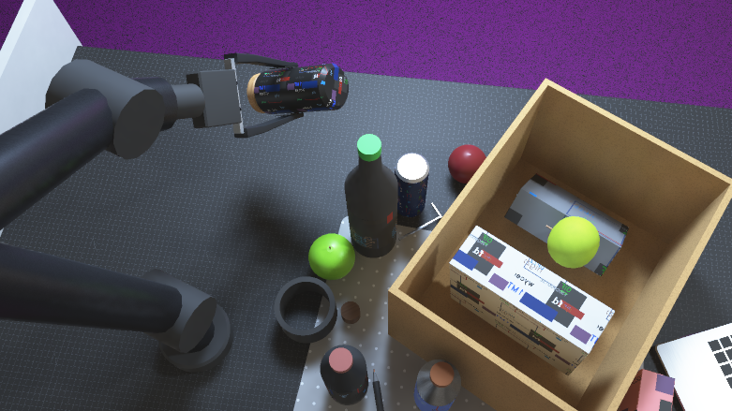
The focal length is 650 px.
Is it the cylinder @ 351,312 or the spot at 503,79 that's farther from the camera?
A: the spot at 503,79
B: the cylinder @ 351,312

A

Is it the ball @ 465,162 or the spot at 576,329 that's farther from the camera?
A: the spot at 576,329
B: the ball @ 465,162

B

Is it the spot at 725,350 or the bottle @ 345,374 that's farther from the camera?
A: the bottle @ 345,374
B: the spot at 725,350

B

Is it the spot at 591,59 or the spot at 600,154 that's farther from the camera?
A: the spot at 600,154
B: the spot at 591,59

B

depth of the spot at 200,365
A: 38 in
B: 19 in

A

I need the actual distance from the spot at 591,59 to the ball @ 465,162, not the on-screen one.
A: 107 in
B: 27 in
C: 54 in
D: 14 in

C

